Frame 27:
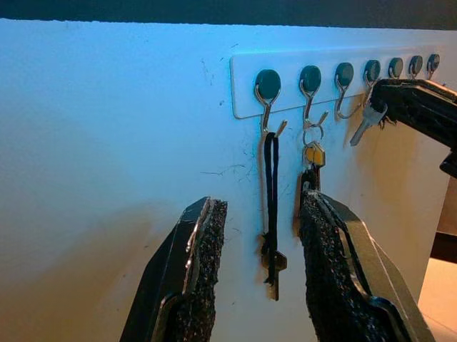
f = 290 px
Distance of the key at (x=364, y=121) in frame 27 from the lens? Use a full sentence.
The camera is separated from the key at (x=364, y=121) in frame 27 by 24.4 centimeters.
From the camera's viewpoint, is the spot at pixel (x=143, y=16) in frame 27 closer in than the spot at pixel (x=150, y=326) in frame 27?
no
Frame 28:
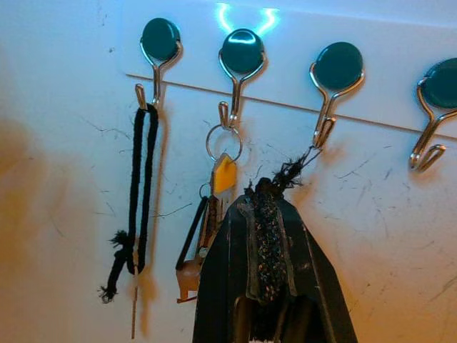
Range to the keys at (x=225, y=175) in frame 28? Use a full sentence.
Measured from the camera, the keys at (x=225, y=175) in frame 28 is 14.0 centimeters away.
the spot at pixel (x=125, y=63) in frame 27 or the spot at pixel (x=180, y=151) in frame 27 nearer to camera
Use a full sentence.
In the comparison between the spot at pixel (x=125, y=63) in frame 27 and the spot at pixel (x=180, y=151) in frame 27, the closer to the camera is the spot at pixel (x=125, y=63) in frame 27.
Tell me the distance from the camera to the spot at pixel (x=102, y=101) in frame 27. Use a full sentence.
From where the picture was taken, the spot at pixel (x=102, y=101) in frame 27 is about 12.7 centimeters away.
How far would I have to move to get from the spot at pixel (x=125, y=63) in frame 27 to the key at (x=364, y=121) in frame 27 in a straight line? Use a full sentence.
The 3D distance between the spot at pixel (x=125, y=63) in frame 27 and the key at (x=364, y=121) in frame 27 comes to 19.6 centimeters.
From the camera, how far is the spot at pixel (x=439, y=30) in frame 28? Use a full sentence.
The image puts the spot at pixel (x=439, y=30) in frame 28 at a depth of 11.3 centimeters.
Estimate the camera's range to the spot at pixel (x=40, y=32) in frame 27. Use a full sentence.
The range from the camera to the spot at pixel (x=40, y=32) in frame 27 is 11.0 centimeters.
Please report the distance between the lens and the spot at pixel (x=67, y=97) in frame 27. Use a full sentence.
Seen from the camera, the spot at pixel (x=67, y=97) in frame 27 lies at a depth of 11.9 centimeters.
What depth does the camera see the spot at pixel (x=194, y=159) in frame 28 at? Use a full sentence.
From the lens, the spot at pixel (x=194, y=159) in frame 28 is about 15.4 centimeters away.
